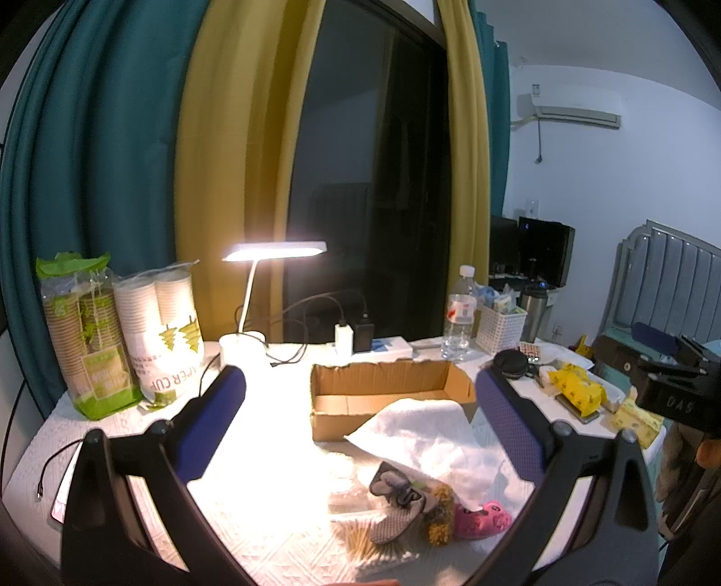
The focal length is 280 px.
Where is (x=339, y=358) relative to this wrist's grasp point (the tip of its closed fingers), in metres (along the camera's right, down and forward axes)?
(-0.038, 0.106, 0.438)

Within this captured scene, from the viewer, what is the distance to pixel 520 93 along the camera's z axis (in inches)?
64.54

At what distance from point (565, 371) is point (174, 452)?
0.657 meters

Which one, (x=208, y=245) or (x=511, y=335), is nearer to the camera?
(x=208, y=245)

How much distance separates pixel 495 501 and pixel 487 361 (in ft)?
1.373

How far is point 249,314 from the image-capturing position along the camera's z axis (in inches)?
27.18

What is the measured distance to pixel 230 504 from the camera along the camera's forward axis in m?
0.229

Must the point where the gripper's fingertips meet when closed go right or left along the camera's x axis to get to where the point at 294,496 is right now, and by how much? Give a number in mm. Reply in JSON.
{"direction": "left", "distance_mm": 77}

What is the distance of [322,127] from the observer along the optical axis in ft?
2.773

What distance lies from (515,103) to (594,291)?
1721 millimetres

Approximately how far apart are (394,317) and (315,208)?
63.2cm

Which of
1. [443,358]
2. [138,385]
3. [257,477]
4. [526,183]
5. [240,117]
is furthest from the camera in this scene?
[526,183]

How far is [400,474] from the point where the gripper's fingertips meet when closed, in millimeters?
222

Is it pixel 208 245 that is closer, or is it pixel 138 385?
pixel 138 385

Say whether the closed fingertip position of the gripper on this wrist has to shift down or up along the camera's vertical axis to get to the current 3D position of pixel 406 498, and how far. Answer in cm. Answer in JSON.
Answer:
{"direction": "down", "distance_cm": 18.8}

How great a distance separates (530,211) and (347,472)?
7.368 ft

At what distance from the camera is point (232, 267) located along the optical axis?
59.4 centimetres

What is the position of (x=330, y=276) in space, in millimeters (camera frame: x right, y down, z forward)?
(-103, -58, 1021)

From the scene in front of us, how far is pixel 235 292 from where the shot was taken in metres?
0.615

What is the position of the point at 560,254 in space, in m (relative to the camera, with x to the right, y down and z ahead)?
(1.414, -0.260, 1.538)

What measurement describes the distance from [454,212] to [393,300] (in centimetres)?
47.8

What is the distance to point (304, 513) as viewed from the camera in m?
0.241

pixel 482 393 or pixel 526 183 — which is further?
pixel 526 183

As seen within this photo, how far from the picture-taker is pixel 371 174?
1.033 metres

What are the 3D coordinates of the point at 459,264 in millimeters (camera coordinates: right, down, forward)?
(450, -119, 1162)

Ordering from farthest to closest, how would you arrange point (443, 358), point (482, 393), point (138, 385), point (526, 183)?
point (526, 183) → point (443, 358) → point (138, 385) → point (482, 393)

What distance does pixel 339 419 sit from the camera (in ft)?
1.119
